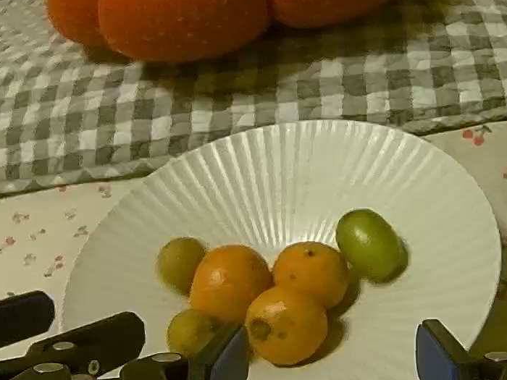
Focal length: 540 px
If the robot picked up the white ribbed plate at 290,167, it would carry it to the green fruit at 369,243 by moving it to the right in the frame.
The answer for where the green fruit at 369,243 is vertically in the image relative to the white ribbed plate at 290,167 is down.
